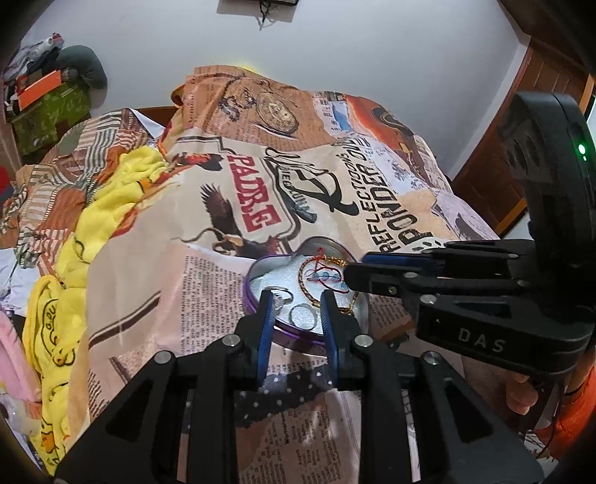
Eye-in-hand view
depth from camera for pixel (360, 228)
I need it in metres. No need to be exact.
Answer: It's 0.27 metres away.
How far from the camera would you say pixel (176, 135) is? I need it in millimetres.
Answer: I'd estimate 436 millimetres.
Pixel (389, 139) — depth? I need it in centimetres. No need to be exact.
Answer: Around 63 centimetres.
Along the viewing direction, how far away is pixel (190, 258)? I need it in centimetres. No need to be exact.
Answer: It's about 17 centimetres away.
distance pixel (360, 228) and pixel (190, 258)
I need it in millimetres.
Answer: I get 193 millimetres.
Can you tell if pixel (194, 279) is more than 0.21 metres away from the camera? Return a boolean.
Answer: false
